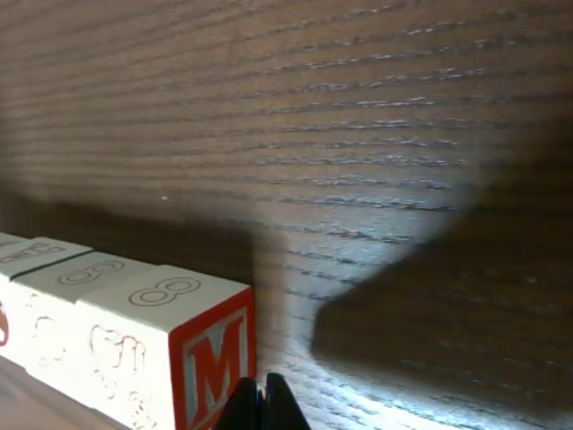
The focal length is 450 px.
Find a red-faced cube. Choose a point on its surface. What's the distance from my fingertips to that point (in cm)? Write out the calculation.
Where the fingertips would meet: at (251, 413), depth: about 9.5 cm
Red-faced cube: at (168, 321), depth: about 9.3 cm
Forward = object depth - fingertip depth = 9.3 - 9.5 = -0.2 cm
Right of the fingertips: about -1.7 cm
Down from the fingertips: about -2.0 cm
Distance = sqrt(forward^2 + right^2 + down^2) = sqrt((-0.2)^2 + (-1.7)^2 + (-2.0)^2) = 2.6 cm
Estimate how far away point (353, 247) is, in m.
0.09
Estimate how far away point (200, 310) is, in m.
0.10
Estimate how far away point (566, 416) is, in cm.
7.8
